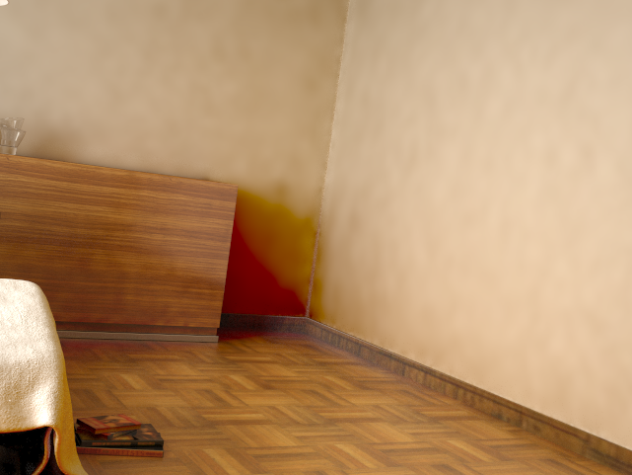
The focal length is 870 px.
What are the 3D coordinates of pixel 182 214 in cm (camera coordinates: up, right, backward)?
(13, -73, -479)

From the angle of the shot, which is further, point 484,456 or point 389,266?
point 389,266

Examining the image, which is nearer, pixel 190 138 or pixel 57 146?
pixel 57 146

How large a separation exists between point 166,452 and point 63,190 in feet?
6.45

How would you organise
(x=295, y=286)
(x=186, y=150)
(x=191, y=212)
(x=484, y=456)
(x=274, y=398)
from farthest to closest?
(x=295, y=286) → (x=186, y=150) → (x=191, y=212) → (x=274, y=398) → (x=484, y=456)

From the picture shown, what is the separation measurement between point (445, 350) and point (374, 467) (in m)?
1.45

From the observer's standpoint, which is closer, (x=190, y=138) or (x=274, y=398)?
(x=274, y=398)

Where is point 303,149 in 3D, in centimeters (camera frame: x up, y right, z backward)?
(57, -8, -558)

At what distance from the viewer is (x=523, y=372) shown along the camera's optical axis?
3912 mm

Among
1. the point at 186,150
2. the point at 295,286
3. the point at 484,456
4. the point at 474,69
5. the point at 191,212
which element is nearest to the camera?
the point at 484,456

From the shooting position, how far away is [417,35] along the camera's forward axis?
4.88 m

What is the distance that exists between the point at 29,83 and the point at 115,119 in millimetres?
508

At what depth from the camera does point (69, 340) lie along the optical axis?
14.9 ft

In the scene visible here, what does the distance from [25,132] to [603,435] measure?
3.11m

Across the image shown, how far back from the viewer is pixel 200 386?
3.91 m

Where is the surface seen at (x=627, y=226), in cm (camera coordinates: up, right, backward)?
(4, 125, -345)

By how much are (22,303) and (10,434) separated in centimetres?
41

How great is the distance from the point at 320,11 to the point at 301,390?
260 centimetres

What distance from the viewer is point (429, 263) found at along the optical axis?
4604mm

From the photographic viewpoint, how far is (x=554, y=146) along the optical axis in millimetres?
3846

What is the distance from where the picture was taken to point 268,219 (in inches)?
217

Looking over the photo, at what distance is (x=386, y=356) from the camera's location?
487 cm

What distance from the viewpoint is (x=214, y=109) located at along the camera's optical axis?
5.27 m
